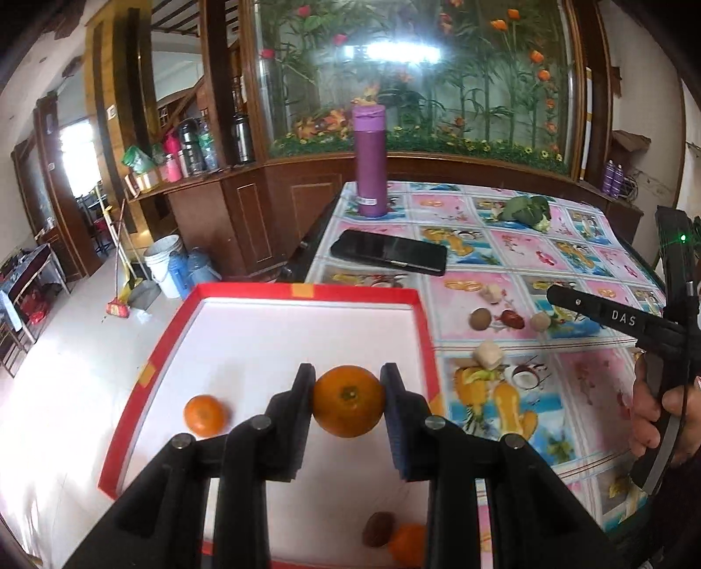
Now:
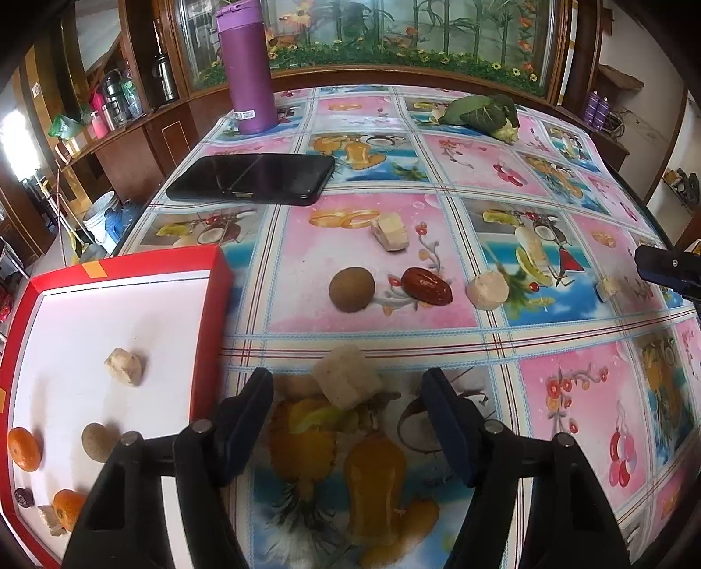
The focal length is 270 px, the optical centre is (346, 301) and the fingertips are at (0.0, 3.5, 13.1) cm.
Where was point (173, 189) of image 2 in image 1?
[335, 249]
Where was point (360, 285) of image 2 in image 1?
[487, 316]
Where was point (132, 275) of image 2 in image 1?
[337, 299]
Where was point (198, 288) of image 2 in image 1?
[400, 314]
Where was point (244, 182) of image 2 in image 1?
[396, 256]
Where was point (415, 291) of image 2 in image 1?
[508, 322]
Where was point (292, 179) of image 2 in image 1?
[430, 259]
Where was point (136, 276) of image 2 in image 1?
[340, 301]
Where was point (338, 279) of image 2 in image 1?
[475, 314]
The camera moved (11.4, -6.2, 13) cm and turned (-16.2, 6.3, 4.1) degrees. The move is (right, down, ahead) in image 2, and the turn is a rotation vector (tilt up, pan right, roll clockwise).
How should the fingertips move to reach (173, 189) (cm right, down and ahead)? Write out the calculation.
Same point in image 1: (335, 249)
Lens distortion: too large to triangulate
Depth ≈ 21.9 cm
Right of the camera ≈ -17.9 cm
Down from the camera ≈ -11.6 cm
Offset = (right, down, depth) − fingertips = (-17.9, -11.6, 21.9) − (0.0, 3.5, 13.1) = (-17.9, -15.1, 8.8) cm
Between the fingers? no
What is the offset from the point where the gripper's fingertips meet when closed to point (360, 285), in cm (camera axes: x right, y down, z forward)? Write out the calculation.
Same point in image 1: (487, 316)
Lens distortion: too large to triangulate
Depth ≈ 14.4 cm
Right of the camera = (x − centre x) × depth ÷ focal length = (360 − 346) × 14.4 ÷ 270 = 0.7 cm
Down from the camera = (y − centre y) × depth ÷ focal length = (285 − 301) × 14.4 ÷ 270 = -0.9 cm
Offset = (right, down, depth) − fingertips = (0.7, -0.9, 14.4) − (0.0, 3.5, 13.1) = (0.7, -4.4, 1.3) cm
Between the fingers? no
